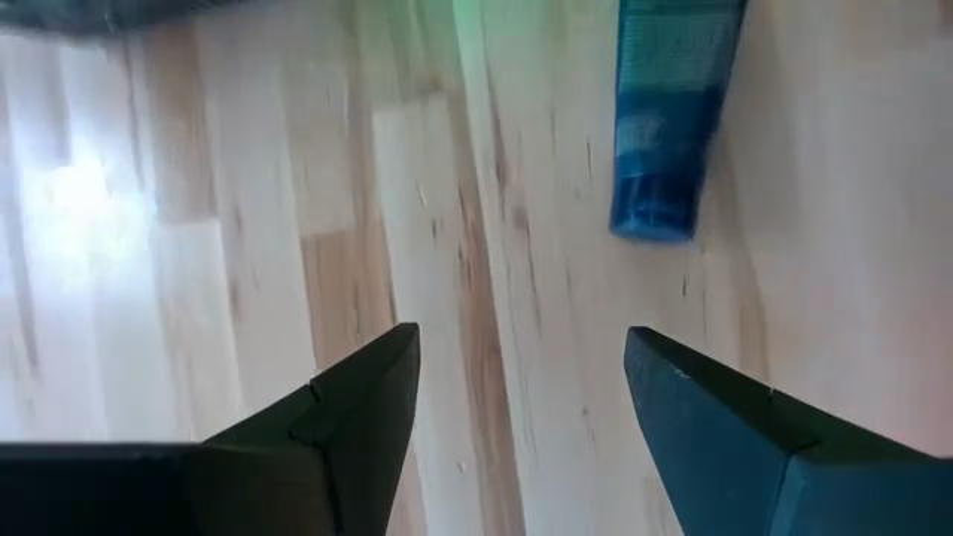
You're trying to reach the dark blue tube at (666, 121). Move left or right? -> right
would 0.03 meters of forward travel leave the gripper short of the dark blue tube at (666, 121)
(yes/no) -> Yes
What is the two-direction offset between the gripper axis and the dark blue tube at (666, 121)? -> Right 0.050 meters and up 0.048 meters
